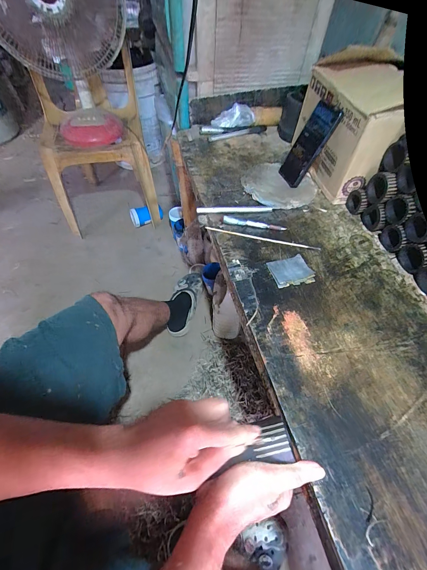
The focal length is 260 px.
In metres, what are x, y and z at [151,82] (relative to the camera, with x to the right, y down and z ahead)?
(-0.298, -0.971, 1.255)

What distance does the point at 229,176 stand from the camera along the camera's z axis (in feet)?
2.09

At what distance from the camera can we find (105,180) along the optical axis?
1.55m

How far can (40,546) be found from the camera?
0.30 meters

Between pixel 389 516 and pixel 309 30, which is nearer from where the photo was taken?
pixel 389 516

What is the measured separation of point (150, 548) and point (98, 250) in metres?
1.14

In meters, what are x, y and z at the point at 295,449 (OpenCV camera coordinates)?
(0.097, 0.196, 0.312)

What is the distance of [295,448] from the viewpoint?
312 millimetres

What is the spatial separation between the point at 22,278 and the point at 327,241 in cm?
119.3

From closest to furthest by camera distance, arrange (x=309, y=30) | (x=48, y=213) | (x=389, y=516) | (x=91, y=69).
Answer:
(x=389, y=516) < (x=309, y=30) < (x=91, y=69) < (x=48, y=213)

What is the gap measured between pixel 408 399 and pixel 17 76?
284.0 centimetres

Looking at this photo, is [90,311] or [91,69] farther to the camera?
[91,69]

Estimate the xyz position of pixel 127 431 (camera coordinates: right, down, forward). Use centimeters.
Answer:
(-9.0, 15.4, 27.5)

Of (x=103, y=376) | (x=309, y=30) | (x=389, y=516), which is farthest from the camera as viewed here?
(x=309, y=30)

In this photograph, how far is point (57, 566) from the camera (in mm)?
286

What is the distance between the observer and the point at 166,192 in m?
1.44

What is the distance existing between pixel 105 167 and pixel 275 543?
169.3cm

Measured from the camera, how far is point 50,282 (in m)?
1.11

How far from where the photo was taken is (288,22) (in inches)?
26.22

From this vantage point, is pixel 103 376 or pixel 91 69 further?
pixel 91 69

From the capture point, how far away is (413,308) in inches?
17.04

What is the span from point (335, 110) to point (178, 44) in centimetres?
51.6

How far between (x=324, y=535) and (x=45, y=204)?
163.3 centimetres
